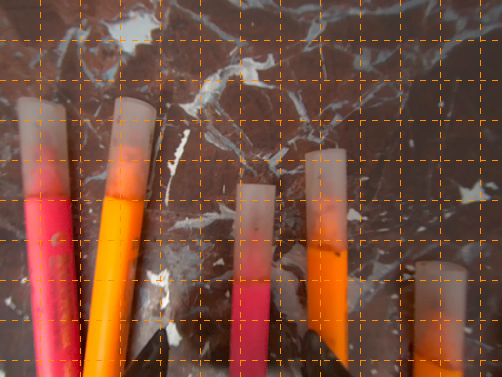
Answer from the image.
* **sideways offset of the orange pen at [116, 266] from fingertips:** 4 cm to the left
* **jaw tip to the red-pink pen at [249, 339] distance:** 1 cm
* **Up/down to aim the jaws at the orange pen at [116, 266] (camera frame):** Up
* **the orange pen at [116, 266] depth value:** 9 cm
